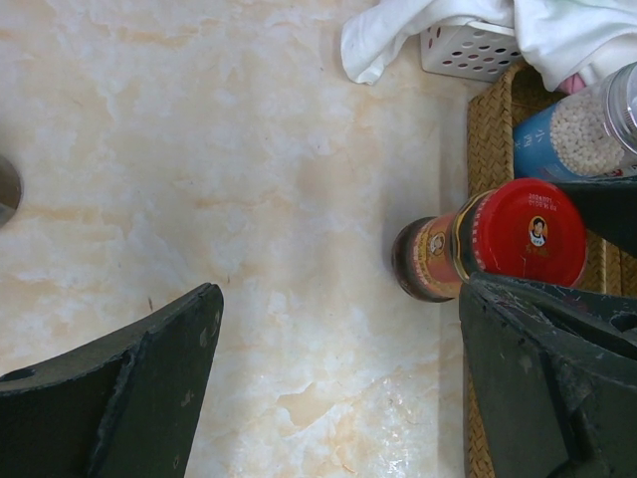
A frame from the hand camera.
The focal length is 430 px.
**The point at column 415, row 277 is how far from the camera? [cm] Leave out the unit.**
29.1

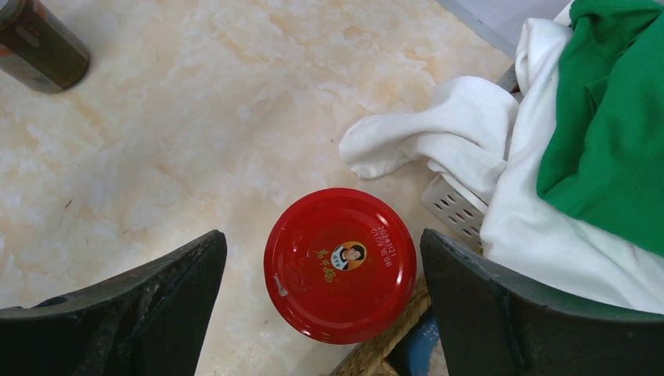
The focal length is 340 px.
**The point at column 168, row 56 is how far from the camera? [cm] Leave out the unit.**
32.1

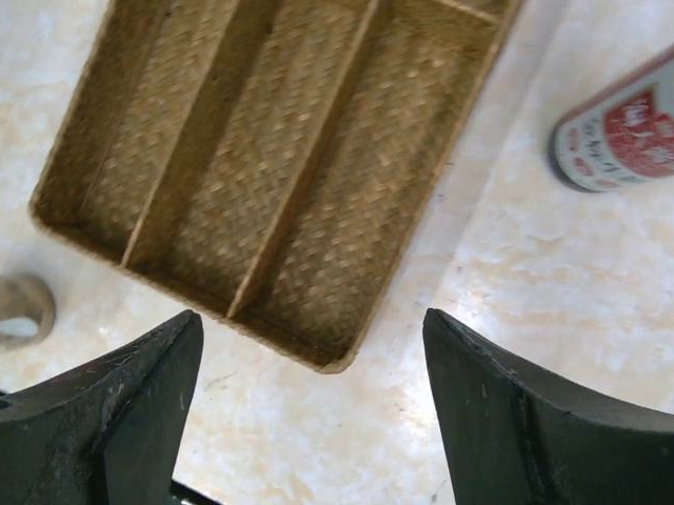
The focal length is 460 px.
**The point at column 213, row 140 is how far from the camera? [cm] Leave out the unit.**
35.6

